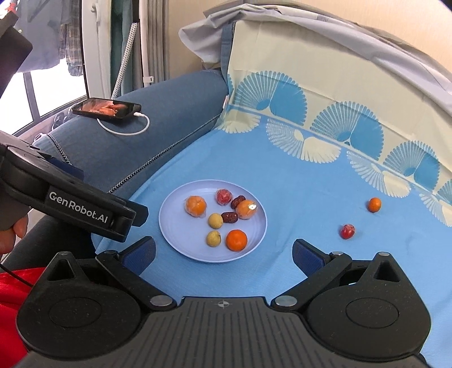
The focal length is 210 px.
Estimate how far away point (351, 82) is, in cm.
52.4
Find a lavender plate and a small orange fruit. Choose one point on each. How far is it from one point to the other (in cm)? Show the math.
Lavender plate: at (186, 233), depth ≈ 36.6 cm
Small orange fruit: at (236, 239), depth ≈ 33.9 cm
Difference in the image plane ≈ 8.8 cm
Depth difference = 36.6 - 33.9 = 2.7 cm
Straight-line distance = √(difference in the image plane² + depth difference²) = √(8.8² + 2.7²) = 9.2 cm
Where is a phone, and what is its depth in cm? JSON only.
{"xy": [107, 110], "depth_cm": 36.2}
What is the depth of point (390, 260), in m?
0.07
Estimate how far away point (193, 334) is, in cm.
4.3
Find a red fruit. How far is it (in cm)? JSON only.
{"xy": [347, 231], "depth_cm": 37.4}
